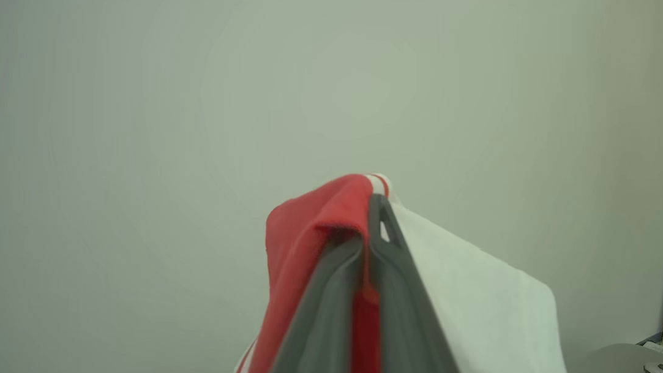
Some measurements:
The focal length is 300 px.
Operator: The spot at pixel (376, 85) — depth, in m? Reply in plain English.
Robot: I'd say 0.668 m.
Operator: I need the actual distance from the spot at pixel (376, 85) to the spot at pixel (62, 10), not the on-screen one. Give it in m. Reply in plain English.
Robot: 0.573 m
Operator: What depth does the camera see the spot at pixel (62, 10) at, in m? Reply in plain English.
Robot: The spot at pixel (62, 10) sits about 0.511 m away.
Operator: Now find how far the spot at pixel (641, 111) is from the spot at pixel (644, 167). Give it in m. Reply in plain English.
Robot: Somewhere around 0.147 m.
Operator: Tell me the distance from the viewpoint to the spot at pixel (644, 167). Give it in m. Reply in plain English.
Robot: 0.723 m from the camera.
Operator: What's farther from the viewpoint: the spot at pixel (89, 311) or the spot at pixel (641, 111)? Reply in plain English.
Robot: I'd go with the spot at pixel (641, 111).
